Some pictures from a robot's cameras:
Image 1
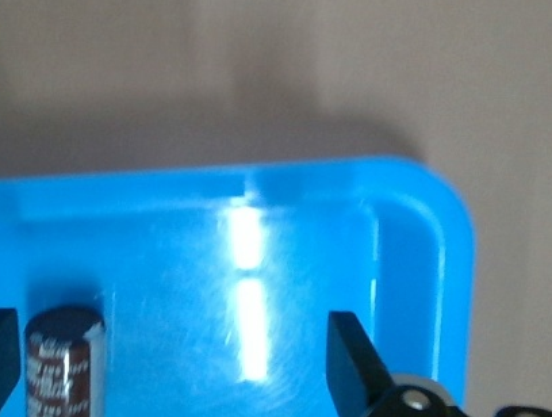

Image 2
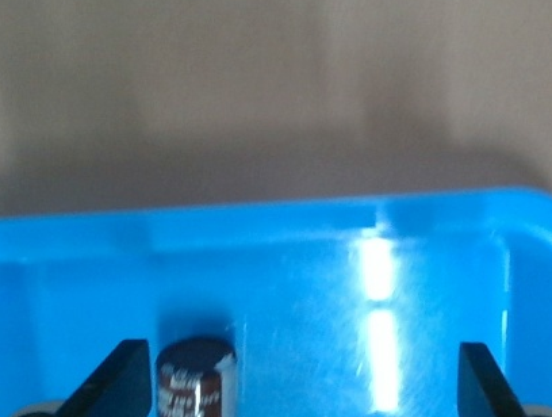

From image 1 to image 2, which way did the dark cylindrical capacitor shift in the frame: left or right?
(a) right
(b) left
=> (a) right
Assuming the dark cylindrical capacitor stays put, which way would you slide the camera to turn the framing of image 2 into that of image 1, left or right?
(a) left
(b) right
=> (b) right
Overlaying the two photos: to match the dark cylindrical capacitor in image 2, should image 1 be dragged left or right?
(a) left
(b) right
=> (b) right
